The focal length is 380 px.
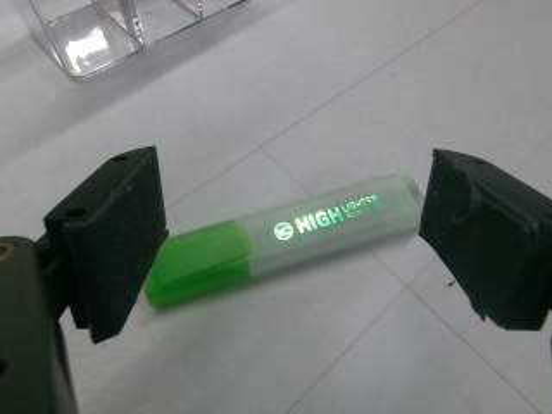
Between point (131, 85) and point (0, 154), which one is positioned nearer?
point (0, 154)

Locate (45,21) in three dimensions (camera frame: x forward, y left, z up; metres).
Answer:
(0.218, 0.137, 0.110)

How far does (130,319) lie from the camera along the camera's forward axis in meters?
0.139

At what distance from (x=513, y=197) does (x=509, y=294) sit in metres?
0.020

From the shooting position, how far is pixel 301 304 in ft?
0.481

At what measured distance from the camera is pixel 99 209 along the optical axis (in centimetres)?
7.5

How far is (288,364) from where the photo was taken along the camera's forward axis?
13.5 cm

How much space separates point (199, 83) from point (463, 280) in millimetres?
164

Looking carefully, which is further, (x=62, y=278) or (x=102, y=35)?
(x=102, y=35)

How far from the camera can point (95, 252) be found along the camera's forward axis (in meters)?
0.073

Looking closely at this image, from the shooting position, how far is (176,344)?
13.6 centimetres

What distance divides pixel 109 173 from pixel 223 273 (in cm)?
6.3

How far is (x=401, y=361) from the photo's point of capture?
0.139m

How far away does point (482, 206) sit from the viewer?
8.5 centimetres

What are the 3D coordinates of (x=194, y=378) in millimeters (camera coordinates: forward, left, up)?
(130, 29, -60)

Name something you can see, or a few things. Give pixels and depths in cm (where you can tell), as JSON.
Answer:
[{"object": "clear plastic divided holder", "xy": [111, 30]}, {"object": "green highlighter", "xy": [283, 238], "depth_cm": 14.6}]

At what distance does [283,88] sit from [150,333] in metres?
0.140

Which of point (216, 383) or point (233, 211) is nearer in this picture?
point (216, 383)
